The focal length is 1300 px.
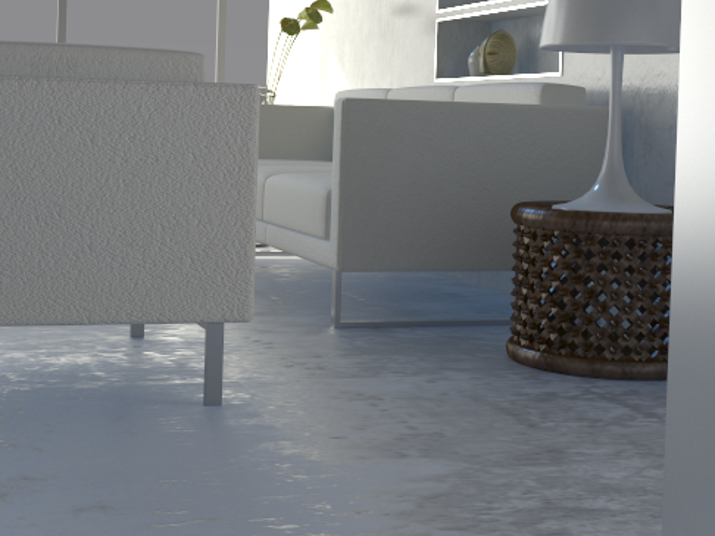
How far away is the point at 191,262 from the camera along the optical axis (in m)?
2.36

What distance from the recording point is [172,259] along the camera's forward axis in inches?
92.3

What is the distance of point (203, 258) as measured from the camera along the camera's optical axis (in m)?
2.36

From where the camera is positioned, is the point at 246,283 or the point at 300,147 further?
the point at 300,147

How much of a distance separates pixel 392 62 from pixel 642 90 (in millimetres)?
1803

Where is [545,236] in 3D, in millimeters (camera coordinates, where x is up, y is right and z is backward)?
(71, 409, -2896)

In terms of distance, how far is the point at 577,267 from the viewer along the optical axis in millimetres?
3227

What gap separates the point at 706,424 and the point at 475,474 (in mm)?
1141

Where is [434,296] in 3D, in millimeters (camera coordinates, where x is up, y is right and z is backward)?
(-86, 236, -4074)

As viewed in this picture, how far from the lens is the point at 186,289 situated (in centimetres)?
236

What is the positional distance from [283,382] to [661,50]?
1214mm

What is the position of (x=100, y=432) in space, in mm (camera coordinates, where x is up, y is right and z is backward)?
(-273, -429, -2186)

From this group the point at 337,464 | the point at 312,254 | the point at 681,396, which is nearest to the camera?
the point at 681,396

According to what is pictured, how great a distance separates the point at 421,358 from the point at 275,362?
1.14 feet

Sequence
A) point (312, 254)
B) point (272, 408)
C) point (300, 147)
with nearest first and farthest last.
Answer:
point (272, 408)
point (312, 254)
point (300, 147)

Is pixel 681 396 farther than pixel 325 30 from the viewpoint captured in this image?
No

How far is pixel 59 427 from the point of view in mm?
2202

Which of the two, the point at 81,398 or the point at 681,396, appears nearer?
the point at 681,396

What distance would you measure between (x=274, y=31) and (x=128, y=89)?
4.50 m

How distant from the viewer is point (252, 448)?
83.7 inches

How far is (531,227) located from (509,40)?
5.60 ft

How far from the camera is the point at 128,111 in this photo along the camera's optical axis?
229 centimetres

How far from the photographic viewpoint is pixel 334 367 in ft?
9.35
